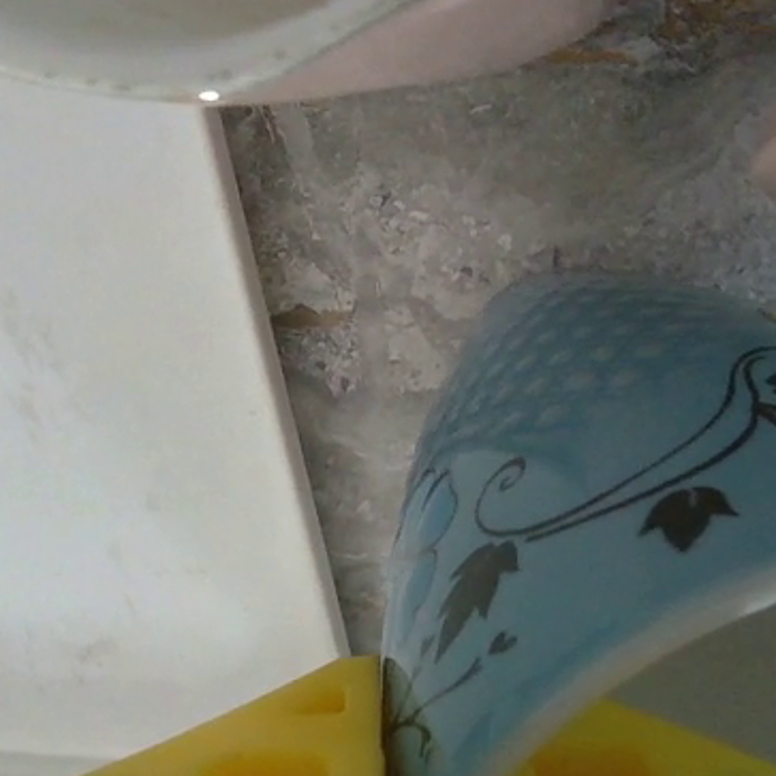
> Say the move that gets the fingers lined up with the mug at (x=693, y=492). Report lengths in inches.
right by 0.8, then up by 1.5
